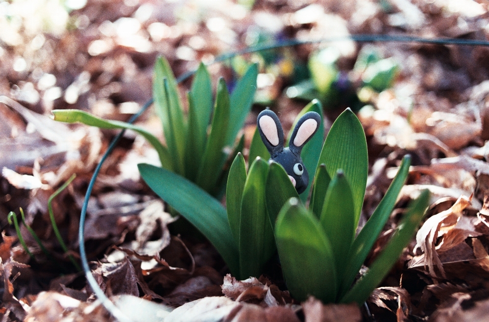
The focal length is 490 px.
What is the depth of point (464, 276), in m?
0.323
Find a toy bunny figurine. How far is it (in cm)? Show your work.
Position in the image: (295, 144)
Edges: (267, 108), (304, 189)
Size in the image = √((304 - 267)² + (189 - 108)²) = 89 px
Physical size ≈ 5.5 cm
Distance = focal length · physical size / size in the image = 490 · 5.5 / 89 = 30.3 cm
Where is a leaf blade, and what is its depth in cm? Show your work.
Position in the image: (374, 226)
Edges: (342, 292), (410, 157)
Size in the image = √((410 - 342)² + (292 - 157)²) = 151 px
Physical size ≈ 8.6 cm
Distance = focal length · physical size / size in the image = 490 · 8.6 / 151 = 27.9 cm
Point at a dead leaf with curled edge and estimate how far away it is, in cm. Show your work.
Position in the image: (433, 234)
Edges: (422, 265), (462, 196)
Size in the image = √((462 - 422)² + (265 - 196)²) = 80 px
Physical size ≈ 5.4 cm
Distance = focal length · physical size / size in the image = 490 · 5.4 / 80 = 33.1 cm
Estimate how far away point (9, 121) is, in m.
0.480
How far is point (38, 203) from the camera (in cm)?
41.1
